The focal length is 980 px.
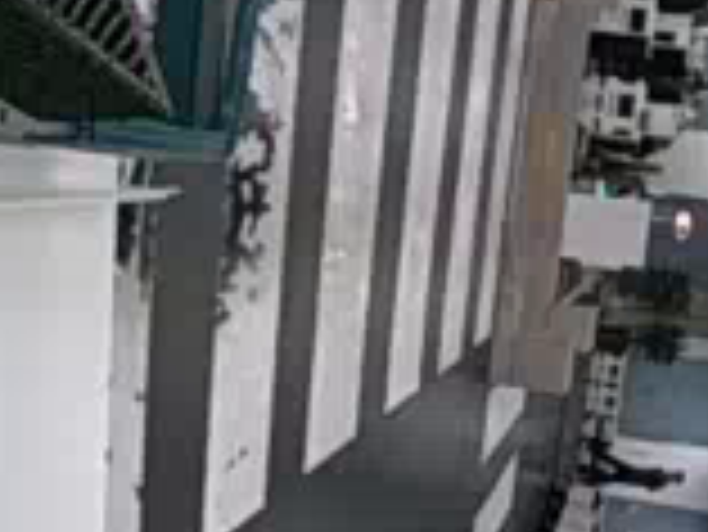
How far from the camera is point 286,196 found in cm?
290.3

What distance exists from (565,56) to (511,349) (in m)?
2.273

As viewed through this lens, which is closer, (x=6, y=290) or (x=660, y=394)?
(x=6, y=290)

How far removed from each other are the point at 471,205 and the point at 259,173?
2.740 meters

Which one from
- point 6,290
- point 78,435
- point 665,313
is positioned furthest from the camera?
point 665,313

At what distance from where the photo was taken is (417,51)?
3946 millimetres

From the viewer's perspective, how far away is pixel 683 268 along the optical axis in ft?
44.031

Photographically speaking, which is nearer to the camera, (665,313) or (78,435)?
(78,435)

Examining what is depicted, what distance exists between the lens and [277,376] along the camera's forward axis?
3014mm

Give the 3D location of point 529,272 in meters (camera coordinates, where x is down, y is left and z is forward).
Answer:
(0.050, -1.289, 7.023)

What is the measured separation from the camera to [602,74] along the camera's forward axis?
8.941 m

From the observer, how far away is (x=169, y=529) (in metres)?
2.460

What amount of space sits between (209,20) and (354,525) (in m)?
3.728

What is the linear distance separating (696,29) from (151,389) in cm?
912.0

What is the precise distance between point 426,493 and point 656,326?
30.312 ft

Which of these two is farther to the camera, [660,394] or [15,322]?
[660,394]

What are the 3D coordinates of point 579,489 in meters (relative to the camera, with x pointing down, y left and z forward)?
(3.081, -3.119, 13.022)

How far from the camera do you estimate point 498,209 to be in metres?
6.117

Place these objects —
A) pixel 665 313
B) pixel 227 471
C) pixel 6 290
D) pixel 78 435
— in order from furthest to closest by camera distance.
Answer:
1. pixel 665 313
2. pixel 227 471
3. pixel 78 435
4. pixel 6 290

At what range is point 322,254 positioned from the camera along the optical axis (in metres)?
3.252

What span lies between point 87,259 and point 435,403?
4633mm

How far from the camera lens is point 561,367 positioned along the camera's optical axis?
22.251ft

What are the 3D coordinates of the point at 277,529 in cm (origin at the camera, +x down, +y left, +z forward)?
(85.7, 23.8, 317.7)
